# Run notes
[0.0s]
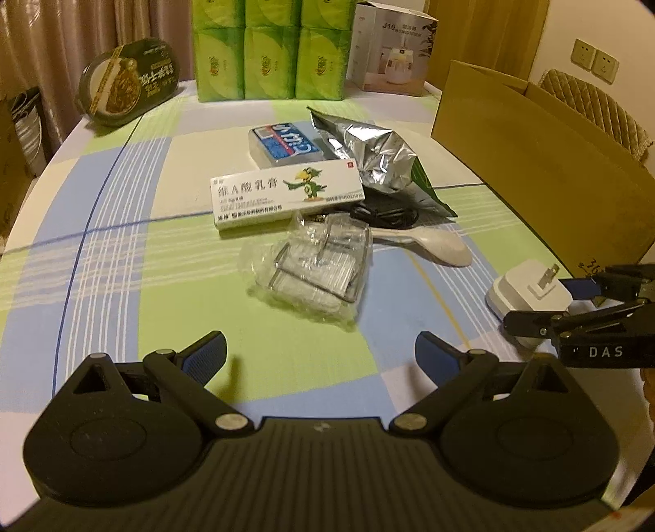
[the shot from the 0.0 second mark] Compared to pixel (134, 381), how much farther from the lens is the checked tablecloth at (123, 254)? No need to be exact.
It's 0.13 m deeper.

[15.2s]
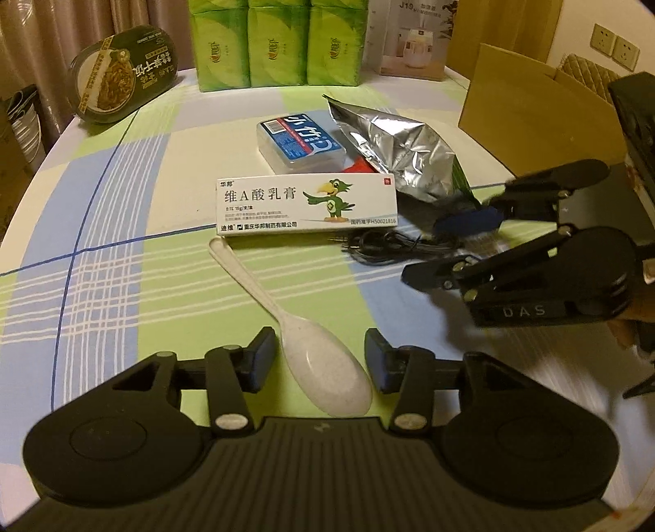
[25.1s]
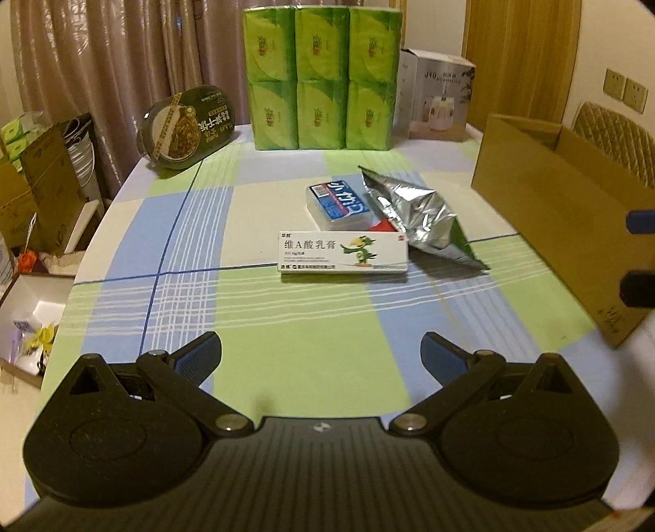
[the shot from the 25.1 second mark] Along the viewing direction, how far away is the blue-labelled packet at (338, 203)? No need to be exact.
That's 0.33 m.

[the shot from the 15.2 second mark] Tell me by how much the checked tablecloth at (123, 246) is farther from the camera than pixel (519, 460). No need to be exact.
Close to 0.16 m.

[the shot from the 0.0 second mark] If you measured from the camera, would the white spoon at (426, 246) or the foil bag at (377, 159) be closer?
The white spoon is in front.

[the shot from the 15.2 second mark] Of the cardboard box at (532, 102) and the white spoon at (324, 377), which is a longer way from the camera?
I'd go with the cardboard box.

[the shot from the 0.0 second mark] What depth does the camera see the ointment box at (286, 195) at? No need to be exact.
Close to 0.24 m.

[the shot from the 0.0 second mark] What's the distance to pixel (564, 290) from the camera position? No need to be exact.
The camera is 0.18 m from pixel (564, 290).

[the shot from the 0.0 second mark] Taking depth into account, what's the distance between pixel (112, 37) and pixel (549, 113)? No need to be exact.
Approximately 1.47 m.

